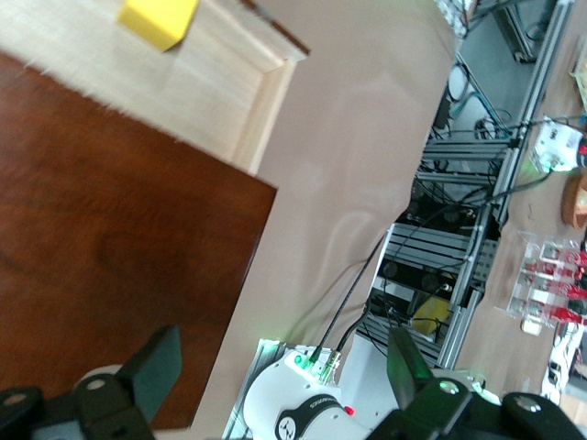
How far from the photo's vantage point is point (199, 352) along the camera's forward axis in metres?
0.343

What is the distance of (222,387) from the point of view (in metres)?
0.605

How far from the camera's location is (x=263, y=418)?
0.607 metres

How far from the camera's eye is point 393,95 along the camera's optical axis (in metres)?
0.752

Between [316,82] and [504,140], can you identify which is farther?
[504,140]

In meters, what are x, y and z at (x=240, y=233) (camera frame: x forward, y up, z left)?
(0.354, -0.009, 0.055)

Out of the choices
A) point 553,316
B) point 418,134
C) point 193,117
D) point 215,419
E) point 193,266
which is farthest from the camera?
point 553,316

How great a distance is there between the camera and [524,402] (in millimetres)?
98

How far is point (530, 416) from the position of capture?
0.091 meters

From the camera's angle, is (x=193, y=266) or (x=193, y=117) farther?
(x=193, y=117)

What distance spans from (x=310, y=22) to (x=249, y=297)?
1.591ft

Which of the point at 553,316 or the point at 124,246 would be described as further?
the point at 553,316

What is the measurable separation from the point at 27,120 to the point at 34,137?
0.011 metres

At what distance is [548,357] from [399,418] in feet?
4.792

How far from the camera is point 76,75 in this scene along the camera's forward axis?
32.4 centimetres

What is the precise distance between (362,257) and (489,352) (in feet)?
1.610

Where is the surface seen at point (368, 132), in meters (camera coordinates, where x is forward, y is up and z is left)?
(0.723, 0.186, -0.146)

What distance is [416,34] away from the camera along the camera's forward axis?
76.3 cm

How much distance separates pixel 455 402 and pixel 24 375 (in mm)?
295

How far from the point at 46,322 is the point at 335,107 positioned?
555 millimetres

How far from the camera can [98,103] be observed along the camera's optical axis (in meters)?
0.260

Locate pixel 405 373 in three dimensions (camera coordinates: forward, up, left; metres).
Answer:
(0.131, -0.055, -0.041)

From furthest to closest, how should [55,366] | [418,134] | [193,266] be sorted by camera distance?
[418,134], [193,266], [55,366]
